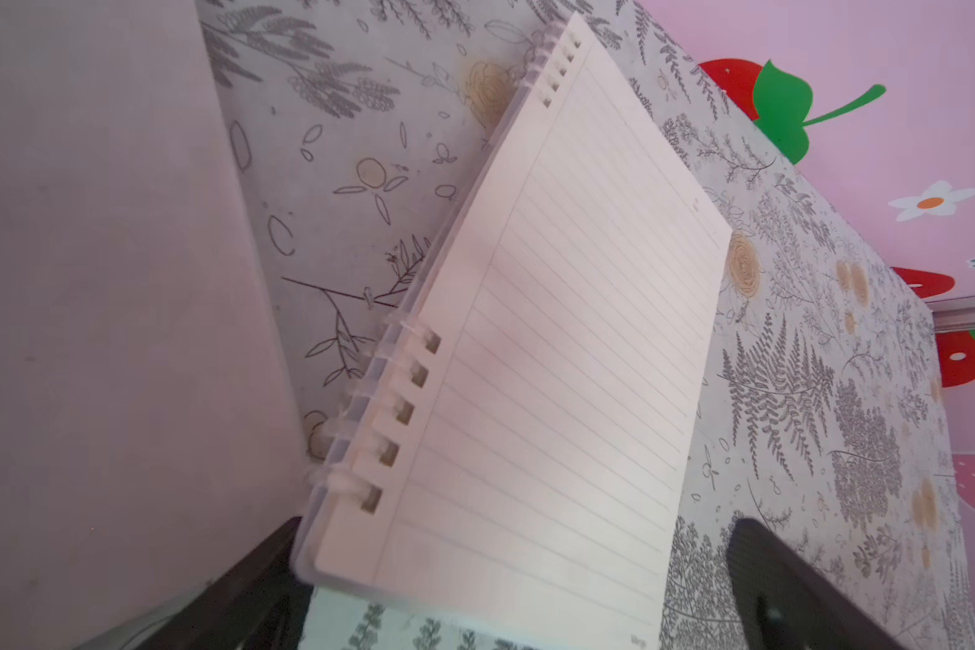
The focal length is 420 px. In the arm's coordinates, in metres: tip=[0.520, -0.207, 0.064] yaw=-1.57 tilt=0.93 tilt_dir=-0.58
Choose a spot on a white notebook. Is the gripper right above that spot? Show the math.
White notebook: pixel (492, 511)
Spot straight below the gripper: (473, 510)
Error right in the picture: about 0.007 m
Error up in the picture: about -0.001 m
Picture right, in the arm's axes = (cos(yaw), sin(yaw)) = (cos(-1.57), sin(-1.57)) = (0.001, -1.000)
Picture up, in the arm's axes = (-sin(yaw), cos(yaw)) = (1.000, 0.001)
Move = error right * picture right + error up * picture up = 0.007 * (0.001, -1.000) + (-0.001) * (1.000, 0.001) = (-0.001, -0.007) m
Goal = tip + move = (0.520, -0.207) + (-0.001, -0.007) = (0.519, -0.214) m
Length of the move = sqrt((-0.001)^2 + (-0.007)^2) = 0.007 m
Lined up (within 0.02 m)? 0.007 < 0.02, so yes
